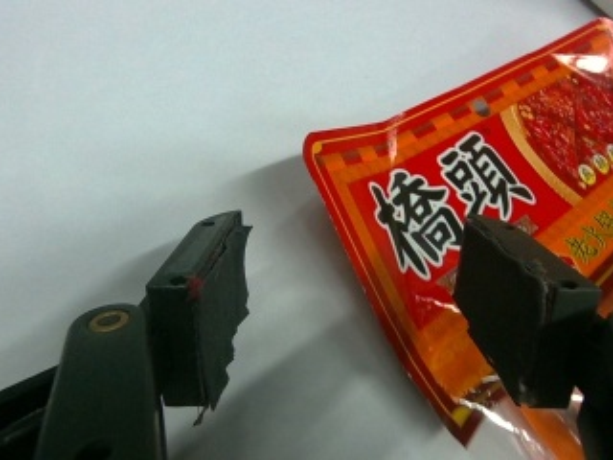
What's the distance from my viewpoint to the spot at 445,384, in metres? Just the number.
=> 0.110
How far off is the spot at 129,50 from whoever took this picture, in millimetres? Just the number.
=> 150
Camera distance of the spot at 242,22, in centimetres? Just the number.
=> 17.2
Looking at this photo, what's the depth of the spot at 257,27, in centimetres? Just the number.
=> 17.3
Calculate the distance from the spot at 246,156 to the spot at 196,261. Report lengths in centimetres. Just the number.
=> 7.2
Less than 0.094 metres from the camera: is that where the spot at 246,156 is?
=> Nope.
